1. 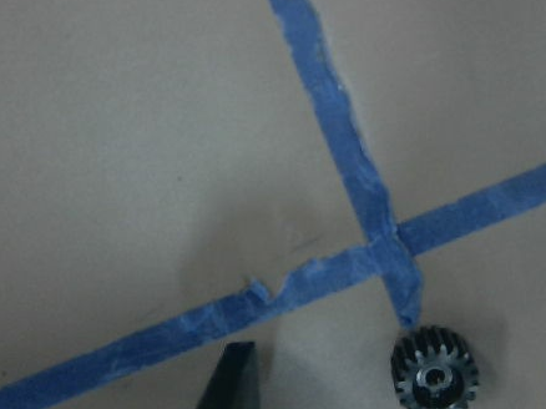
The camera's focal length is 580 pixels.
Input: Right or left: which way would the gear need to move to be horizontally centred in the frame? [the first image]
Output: left
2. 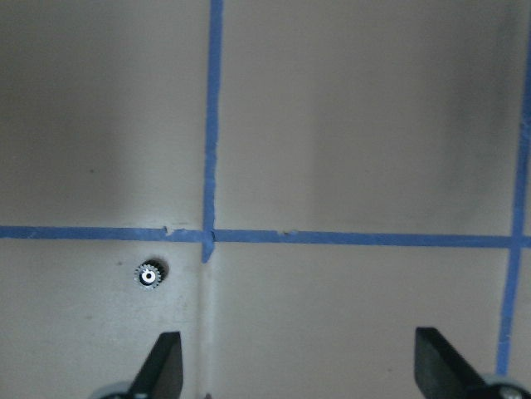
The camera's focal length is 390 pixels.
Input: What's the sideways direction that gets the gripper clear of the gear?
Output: right
